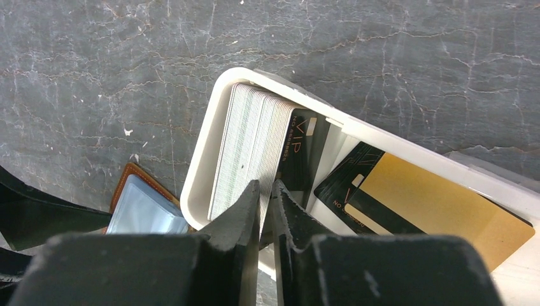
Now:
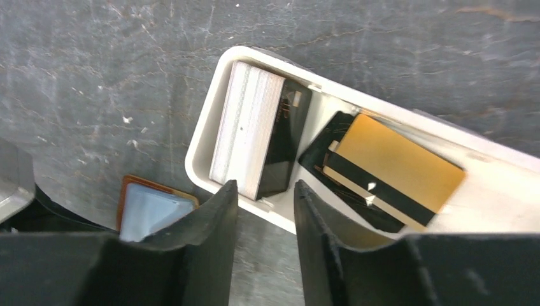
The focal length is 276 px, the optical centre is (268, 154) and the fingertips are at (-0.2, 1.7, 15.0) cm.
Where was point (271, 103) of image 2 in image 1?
[278, 136]
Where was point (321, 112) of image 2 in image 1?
[343, 139]
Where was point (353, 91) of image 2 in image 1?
[375, 130]
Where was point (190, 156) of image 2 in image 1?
[184, 193]
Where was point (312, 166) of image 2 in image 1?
[331, 201]
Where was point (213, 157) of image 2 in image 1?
[211, 192]
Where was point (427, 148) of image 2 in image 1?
[479, 191]
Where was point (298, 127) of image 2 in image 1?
[315, 155]
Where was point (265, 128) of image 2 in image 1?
[271, 167]
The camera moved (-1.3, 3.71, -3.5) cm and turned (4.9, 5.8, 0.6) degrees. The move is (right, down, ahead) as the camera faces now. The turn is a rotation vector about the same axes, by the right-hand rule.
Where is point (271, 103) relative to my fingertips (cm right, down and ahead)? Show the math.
Match in image 1: (278, 136)
Lens distortion: small
Without the rotation = (278, 136) rotated by (-4.9, -5.8, -0.6) degrees = (250, 160)
Parallax in y = 160 - 103 = 57 px
Pixels from centre = 160 - 154 = 6 px
Depth = (focal length * move down - pixels from centre * move ahead) / parallax = (276 * 3.71 - 6 * (-3.5)) / 57 = (1023.96 - (-21)) / 57 = 1044.96 / 57 = 18.3 cm
Right of the camera = (x - centre x) * depth / focal length = (271 - 268) * 18.3 / 276 = 0.2 cm
Down from the camera = (y - centre y) * depth / focal length = (103 - 154) * 18.3 / 276 = -3.4 cm
From the fingertips = (right, down, depth) - fingertips = (0.2, -3.4, 18.3) - (-0.2, 1.7, 15.0) = (0.4, -5.1, 3.3) cm
Between the fingers? no
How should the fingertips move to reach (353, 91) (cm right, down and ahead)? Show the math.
Match in image 1: (375, 130)
Lens distortion: small
Without the rotation = (375, 130) rotated by (-4.9, -5.8, -0.6) degrees = (343, 153)
Parallax in y = 153 - 91 = 62 px
Pixels from centre = 153 - 154 = -1 px
Depth = (focal length * move down - pixels from centre * move ahead) / parallax = (276 * 3.71 - (-1) * (-3.5)) / 62 = (1023.96 - 3.5) / 62 = 1020.46 / 62 = 16.5 cm
Right of the camera = (x - centre x) * depth / focal length = (353 - 268) * 16.5 / 276 = 5.1 cm
Down from the camera = (y - centre y) * depth / focal length = (91 - 154) * 16.5 / 276 = -3.8 cm
From the fingertips = (right, down, depth) - fingertips = (5.1, -3.8, 16.5) - (-0.2, 1.7, 15.0) = (5.3, -5.5, 1.5) cm
Between the fingers? no
